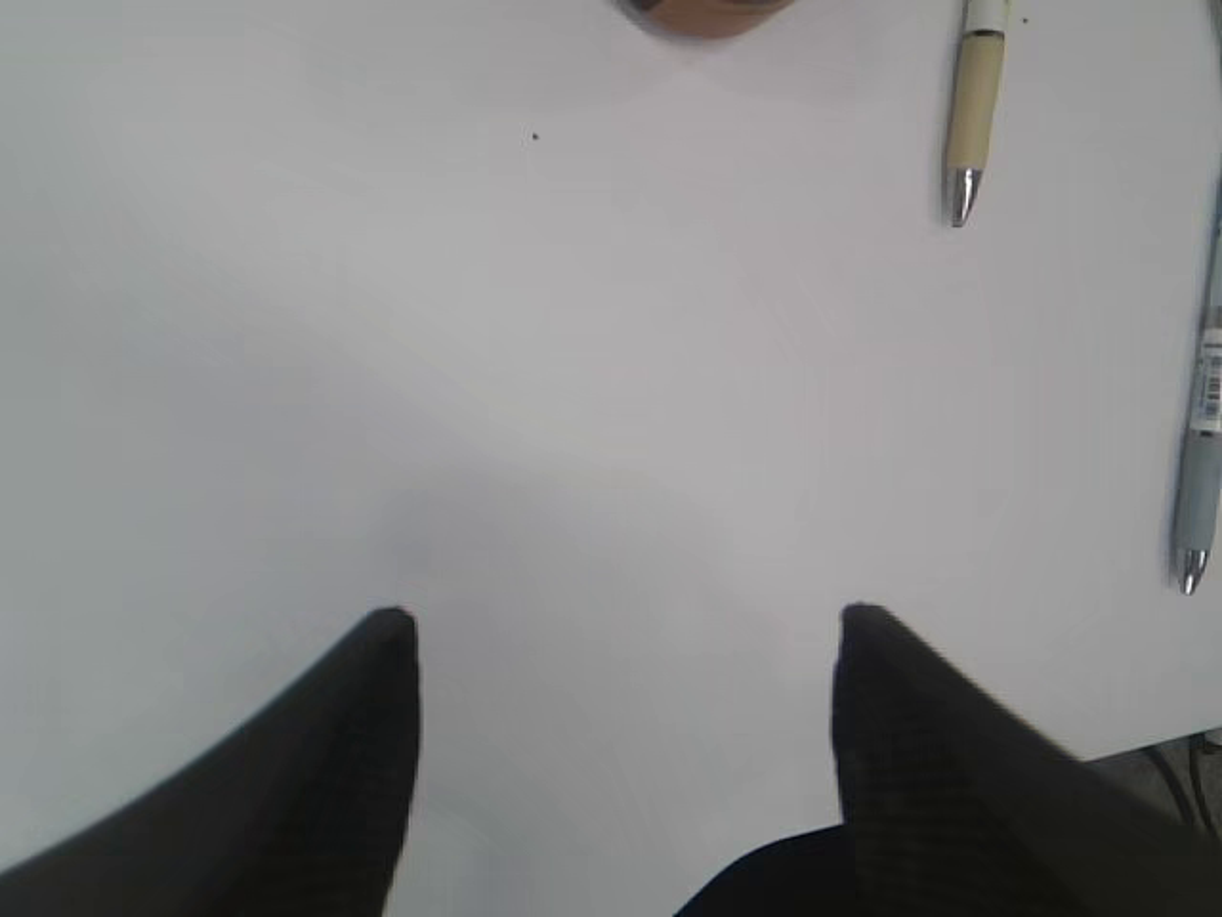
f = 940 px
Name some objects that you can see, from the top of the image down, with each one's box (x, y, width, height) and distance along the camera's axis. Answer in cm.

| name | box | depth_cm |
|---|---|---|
| beige pen | [945, 0, 65, 227] | 27.3 |
| gray pen | [1172, 193, 50, 403] | 31.2 |

